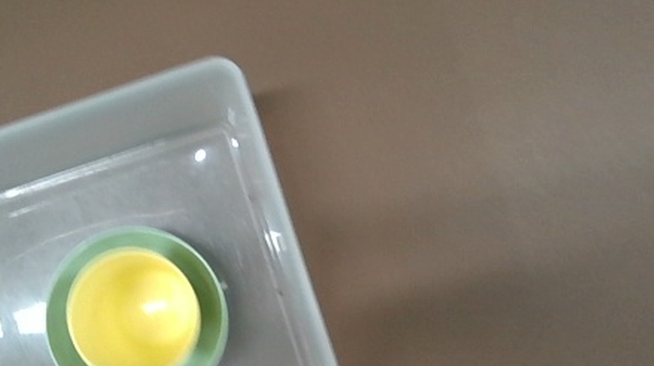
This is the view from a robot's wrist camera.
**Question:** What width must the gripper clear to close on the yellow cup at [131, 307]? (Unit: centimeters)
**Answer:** 8.1 cm, roughly.

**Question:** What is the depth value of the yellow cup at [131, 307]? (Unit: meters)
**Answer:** I'd estimate 0.363 m.

